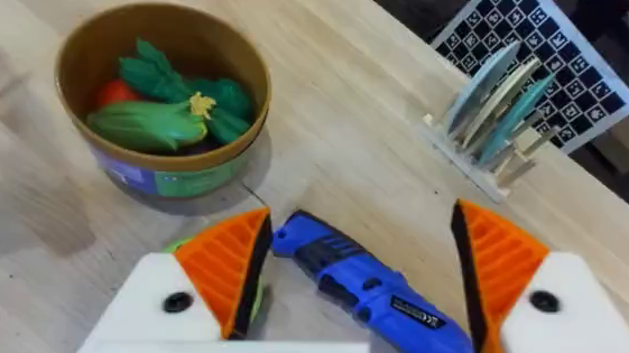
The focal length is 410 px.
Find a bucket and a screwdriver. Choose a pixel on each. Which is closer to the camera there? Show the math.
Bucket: pixel (166, 165), depth ~ 26.9 cm
Screwdriver: pixel (373, 295), depth ~ 33.1 cm
Depths: 26.9 < 33.1
Closer to the camera: bucket
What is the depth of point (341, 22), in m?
0.51
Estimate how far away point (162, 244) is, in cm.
33.5
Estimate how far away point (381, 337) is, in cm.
35.6
